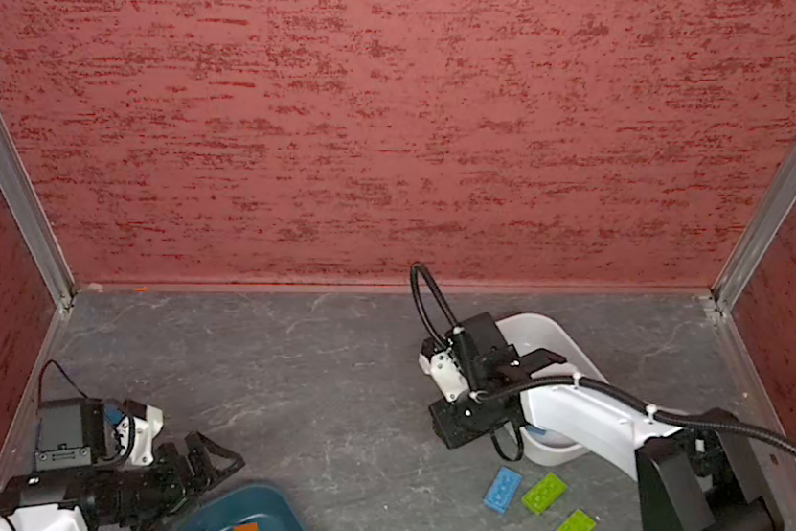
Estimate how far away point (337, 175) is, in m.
1.095
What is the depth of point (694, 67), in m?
0.965
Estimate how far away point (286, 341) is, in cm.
117.6
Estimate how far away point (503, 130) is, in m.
1.034
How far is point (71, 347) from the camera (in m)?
1.161
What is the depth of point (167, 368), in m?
1.134
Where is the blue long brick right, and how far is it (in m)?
(507, 482), 1.002 m
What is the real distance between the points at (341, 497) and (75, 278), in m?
0.674
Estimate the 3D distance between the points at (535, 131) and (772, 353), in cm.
55.6
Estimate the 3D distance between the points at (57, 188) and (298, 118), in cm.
42.1
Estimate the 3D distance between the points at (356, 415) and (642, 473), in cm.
56.3
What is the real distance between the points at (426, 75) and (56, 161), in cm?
58.8
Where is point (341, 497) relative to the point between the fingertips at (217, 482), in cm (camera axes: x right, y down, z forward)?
14.4, 4.9, 14.7
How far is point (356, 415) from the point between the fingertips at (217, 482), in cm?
29.7
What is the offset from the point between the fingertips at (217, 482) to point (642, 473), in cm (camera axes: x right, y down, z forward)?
40.4, -5.7, -27.0
